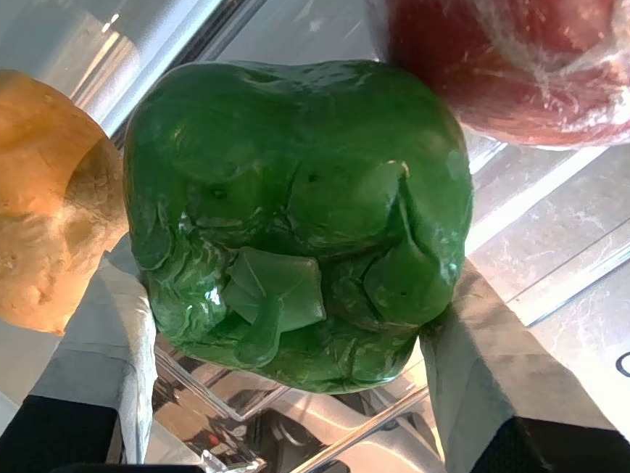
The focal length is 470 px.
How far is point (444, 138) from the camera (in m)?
0.080
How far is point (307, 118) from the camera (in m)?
0.082
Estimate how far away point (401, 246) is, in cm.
8.2
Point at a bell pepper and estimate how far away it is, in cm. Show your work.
Position in the image: (299, 215)
Edge pixels: (129, 230), (469, 225)
Size in the image = √((469 - 129)² + (230 - 225)²) = 340 px
Actual size ≈ 6.4 cm
Distance = focal length × actual size / size in the image = 470 × 6.4 / 340 = 8.8 cm
